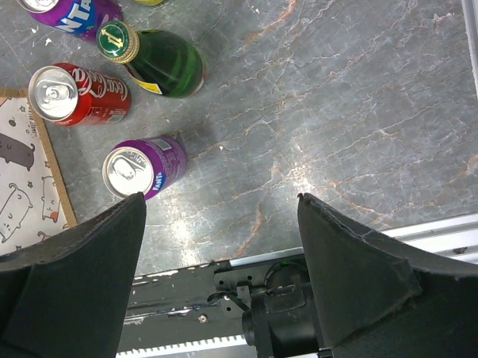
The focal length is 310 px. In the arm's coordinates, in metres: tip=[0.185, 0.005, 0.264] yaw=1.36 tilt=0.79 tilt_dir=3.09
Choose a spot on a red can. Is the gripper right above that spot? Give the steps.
Red can: at (70, 94)
Going straight down, the gripper lands at: (254, 159)
Error right in the picture ~ -0.174 m
Error up in the picture ~ 0.072 m
Picture right, in the arm's axes = (cos(yaw), sin(yaw)) = (cos(1.36), sin(1.36)) = (0.209, 0.978)
Picture up, in the arm's axes = (-sin(yaw), cos(yaw)) = (-0.978, 0.209)
Move = error right * picture right + error up * picture up = -0.174 * (0.209, 0.978) + 0.072 * (-0.978, 0.209) = (-0.107, -0.155) m
Goal = tip + move = (0.185, 0.005) + (-0.107, -0.155) = (0.078, -0.150) m
Length of the move = sqrt((-0.107)**2 + (-0.155)**2) = 0.188 m
Lined up (within 0.02 m)? 0.188 >= 0.02, so no
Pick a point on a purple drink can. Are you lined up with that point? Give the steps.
Purple drink can: at (146, 165)
Going straight down, the gripper lands at: (254, 159)
Error right in the picture ~ -0.098 m
Error up in the picture ~ 0.002 m
Picture right, in the arm's axes = (cos(yaw), sin(yaw)) = (cos(1.36), sin(1.36)) = (0.209, 0.978)
Picture up, in the arm's axes = (-sin(yaw), cos(yaw)) = (-0.978, 0.209)
Move = error right * picture right + error up * picture up = -0.098 * (0.209, 0.978) + 0.002 * (-0.978, 0.209) = (-0.022, -0.095) m
Goal = tip + move = (0.185, 0.005) + (-0.022, -0.095) = (0.163, -0.090) m
Length of the move = sqrt((-0.022)**2 + (-0.095)**2) = 0.098 m
Lined up (within 0.02 m)? 0.098 >= 0.02, so no
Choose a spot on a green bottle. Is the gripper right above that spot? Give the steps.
Green bottle: at (159, 60)
Going straight down, the gripper lands at: (254, 159)
Error right in the picture ~ -0.073 m
Error up in the picture ~ 0.096 m
Picture right, in the arm's axes = (cos(yaw), sin(yaw)) = (cos(1.36), sin(1.36)) = (0.209, 0.978)
Picture up, in the arm's axes = (-sin(yaw), cos(yaw)) = (-0.978, 0.209)
Move = error right * picture right + error up * picture up = -0.073 * (0.209, 0.978) + 0.096 * (-0.978, 0.209) = (-0.109, -0.051) m
Goal = tip + move = (0.185, 0.005) + (-0.109, -0.051) = (0.076, -0.046) m
Length of the move = sqrt((-0.109)**2 + (-0.051)**2) = 0.120 m
Lined up (within 0.02 m)? 0.120 >= 0.02, so no
